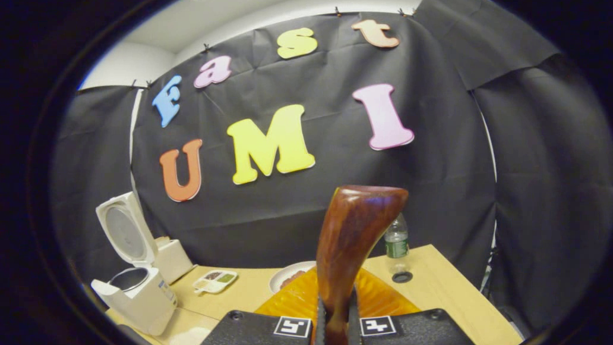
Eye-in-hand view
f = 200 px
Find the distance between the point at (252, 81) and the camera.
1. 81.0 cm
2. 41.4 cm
1.
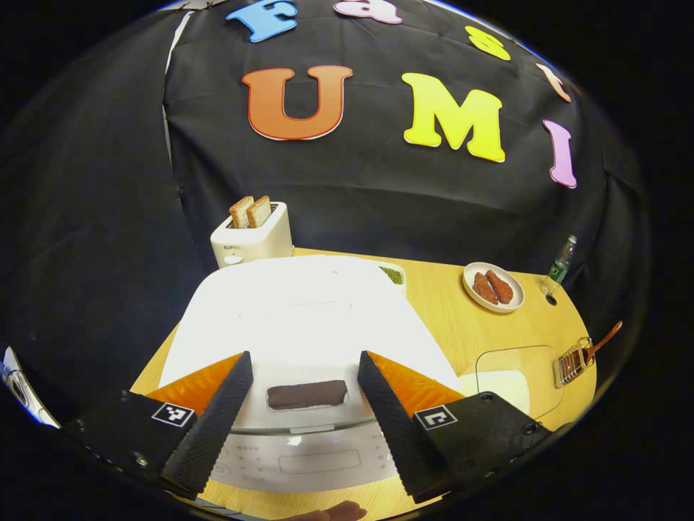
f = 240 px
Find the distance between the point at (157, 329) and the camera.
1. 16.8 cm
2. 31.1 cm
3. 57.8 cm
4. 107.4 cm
3.
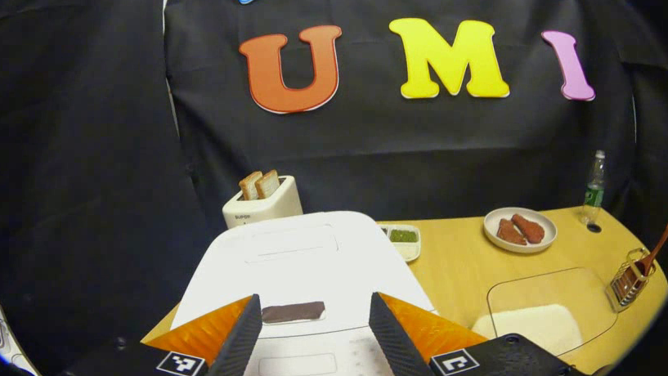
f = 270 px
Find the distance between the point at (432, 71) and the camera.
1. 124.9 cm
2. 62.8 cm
2.
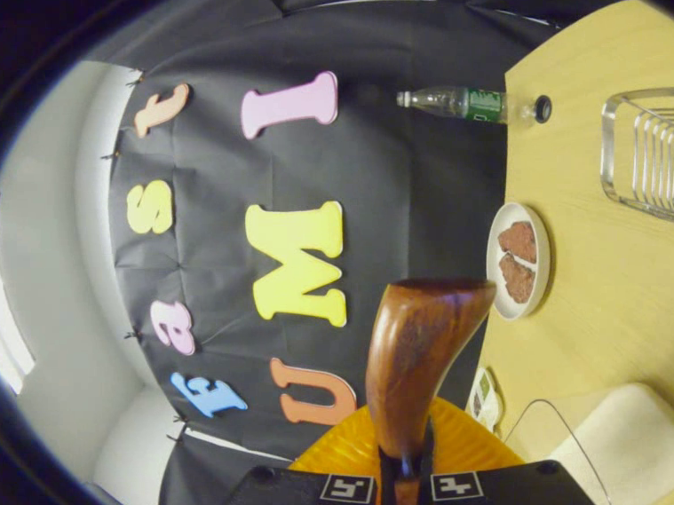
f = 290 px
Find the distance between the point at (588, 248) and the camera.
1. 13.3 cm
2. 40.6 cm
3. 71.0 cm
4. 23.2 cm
4.
